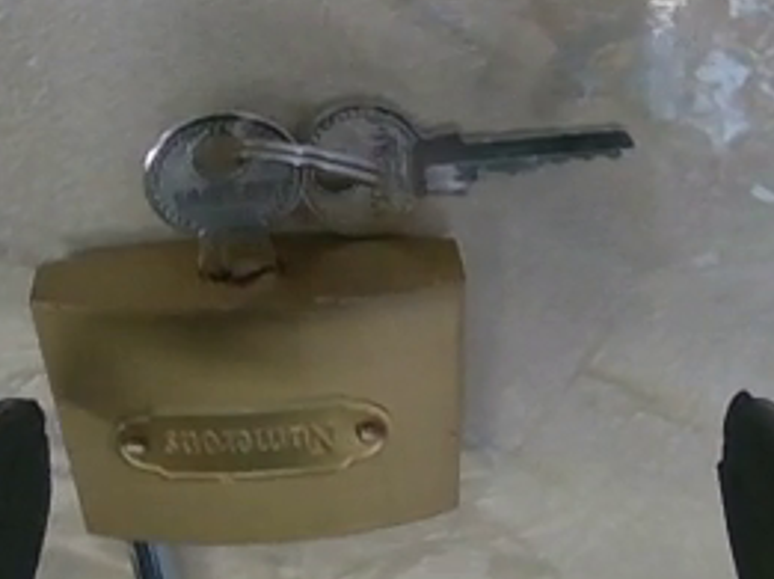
- Along the viewing direction, how far away is the small padlock @ 283,402?
A. 448 millimetres
B. 158 millimetres
C. 266 millimetres
- B. 158 millimetres
- how wide the small padlock @ 283,402 is?
A. 56 millimetres
B. 90 millimetres
- A. 56 millimetres
